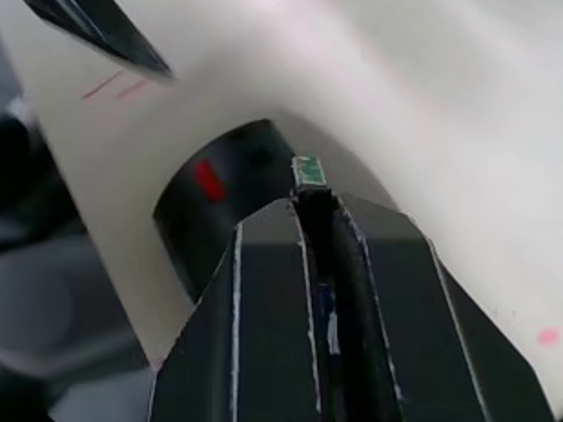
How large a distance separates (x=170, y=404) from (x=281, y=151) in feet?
0.609

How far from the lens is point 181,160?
271 millimetres

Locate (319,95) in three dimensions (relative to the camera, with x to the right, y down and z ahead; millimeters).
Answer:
(14, -42, 257)

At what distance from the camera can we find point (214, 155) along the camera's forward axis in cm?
24.5

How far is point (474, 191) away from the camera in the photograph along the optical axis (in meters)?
0.233

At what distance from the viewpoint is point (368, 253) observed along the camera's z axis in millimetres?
74

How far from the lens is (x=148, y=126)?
0.912 ft

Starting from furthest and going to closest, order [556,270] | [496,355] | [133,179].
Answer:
[133,179]
[556,270]
[496,355]

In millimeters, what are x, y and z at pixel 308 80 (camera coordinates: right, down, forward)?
(10, -48, 259)

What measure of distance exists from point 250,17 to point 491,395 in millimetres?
230

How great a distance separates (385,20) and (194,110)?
3.13 inches

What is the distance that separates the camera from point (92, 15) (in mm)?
173

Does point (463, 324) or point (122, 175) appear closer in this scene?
point (463, 324)

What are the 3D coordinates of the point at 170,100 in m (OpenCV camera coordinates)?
(-0.044, -0.043, 0.277)

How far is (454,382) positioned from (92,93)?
0.254 m

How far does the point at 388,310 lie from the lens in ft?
0.224

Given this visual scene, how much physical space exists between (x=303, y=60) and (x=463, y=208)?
0.263 feet

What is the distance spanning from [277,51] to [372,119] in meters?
0.046

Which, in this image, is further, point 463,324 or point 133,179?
point 133,179

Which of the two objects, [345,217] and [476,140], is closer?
[345,217]

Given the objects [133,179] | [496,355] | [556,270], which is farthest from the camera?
[133,179]

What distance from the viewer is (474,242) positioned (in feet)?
0.757

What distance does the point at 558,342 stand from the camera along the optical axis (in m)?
0.218
